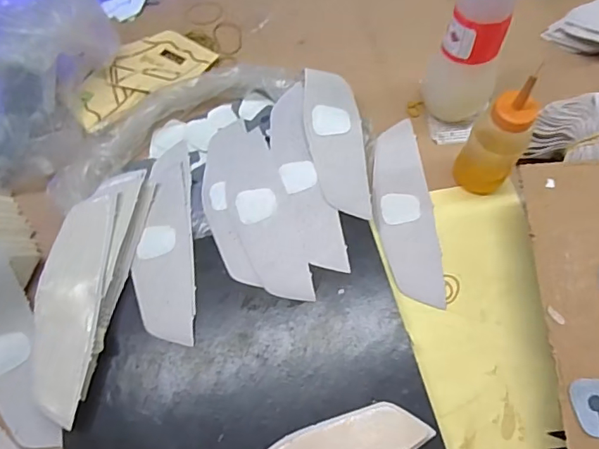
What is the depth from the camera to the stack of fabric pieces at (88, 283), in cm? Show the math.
Edge pixels: (141, 168), (52, 421)
True size across the view ~ 24.0 cm
Size in pixels = sqrt((141 - 52)**2 + (421 - 168)**2) = 268 px
Focal length ~ 480 px
Depth = focal length * true size / size in pixels = 480 * 24.0 / 268 = 43.0 cm
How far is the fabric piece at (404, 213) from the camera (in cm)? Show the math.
Edge pixels: (397, 123), (432, 306)
True size across the view ~ 18.9 cm
Size in pixels = sqrt((432 - 397)**2 + (306 - 123)**2) = 186 px
Depth = focal length * true size / size in pixels = 480 * 18.9 / 186 = 48.8 cm
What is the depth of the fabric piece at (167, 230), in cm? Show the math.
Edge pixels: (177, 143), (186, 346)
True size across the view ~ 19.8 cm
Size in pixels = sqrt((186 - 177)**2 + (346 - 143)**2) = 203 px
Depth = focal length * true size / size in pixels = 480 * 19.8 / 203 = 46.8 cm
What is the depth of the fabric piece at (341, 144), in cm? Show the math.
Edge pixels: (326, 71), (343, 212)
True size across the view ~ 14.2 cm
Size in pixels = sqrt((343 - 326)**2 + (212 - 71)**2) = 142 px
Depth = focal length * true size / size in pixels = 480 * 14.2 / 142 = 48.0 cm
